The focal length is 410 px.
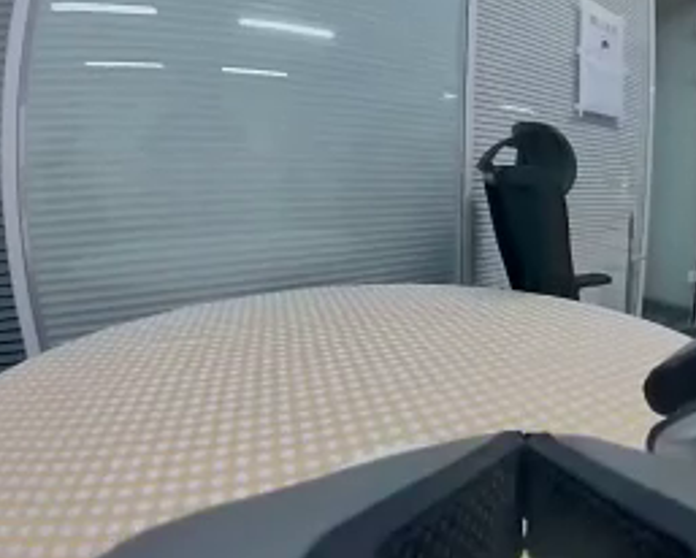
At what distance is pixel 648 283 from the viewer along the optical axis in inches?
83.72

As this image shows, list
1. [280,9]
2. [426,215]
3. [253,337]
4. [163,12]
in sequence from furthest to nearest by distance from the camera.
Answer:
[426,215] > [280,9] > [163,12] > [253,337]

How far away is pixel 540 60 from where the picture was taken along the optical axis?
1.15 m

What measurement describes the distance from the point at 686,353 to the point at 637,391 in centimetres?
28.8

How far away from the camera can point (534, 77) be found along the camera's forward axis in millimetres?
1153

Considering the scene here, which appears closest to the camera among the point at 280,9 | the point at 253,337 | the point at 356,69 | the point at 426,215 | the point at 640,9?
the point at 253,337

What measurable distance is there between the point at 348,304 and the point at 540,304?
36.2 centimetres

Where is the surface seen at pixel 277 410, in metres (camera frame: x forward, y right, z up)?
(0.450, -0.078, -0.137)

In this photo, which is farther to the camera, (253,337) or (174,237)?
(174,237)

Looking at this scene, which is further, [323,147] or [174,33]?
[323,147]

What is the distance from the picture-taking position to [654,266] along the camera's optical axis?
6.846 ft

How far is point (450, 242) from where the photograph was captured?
117.2 cm

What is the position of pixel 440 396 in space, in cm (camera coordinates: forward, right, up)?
(43.7, 9.4, -13.0)

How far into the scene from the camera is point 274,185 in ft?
3.16

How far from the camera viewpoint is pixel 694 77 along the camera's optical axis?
1710 mm

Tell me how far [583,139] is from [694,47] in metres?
1.56

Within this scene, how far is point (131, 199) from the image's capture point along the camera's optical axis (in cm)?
86.3

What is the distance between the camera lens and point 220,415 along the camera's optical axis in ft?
1.47

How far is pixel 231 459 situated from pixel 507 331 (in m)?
0.41

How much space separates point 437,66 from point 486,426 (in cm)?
99.2

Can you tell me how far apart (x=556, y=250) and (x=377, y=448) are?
551 millimetres

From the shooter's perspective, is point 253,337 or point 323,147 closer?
point 253,337

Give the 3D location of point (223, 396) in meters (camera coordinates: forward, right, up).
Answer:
(0.488, -0.145, -0.132)
